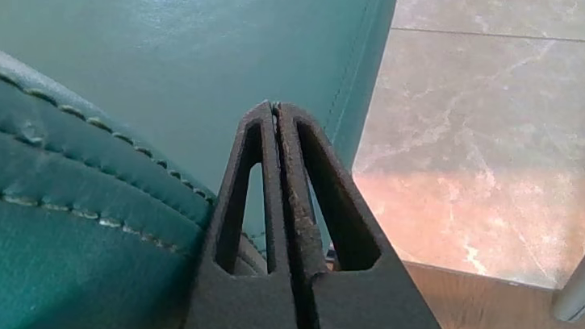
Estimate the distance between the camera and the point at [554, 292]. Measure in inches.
approx. 31.6 in
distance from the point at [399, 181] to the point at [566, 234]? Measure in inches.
approx. 10.3 in
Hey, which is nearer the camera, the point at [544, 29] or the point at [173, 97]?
the point at [173, 97]
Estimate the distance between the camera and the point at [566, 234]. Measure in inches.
approx. 34.0 in
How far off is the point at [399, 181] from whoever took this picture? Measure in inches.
approx. 37.3 in
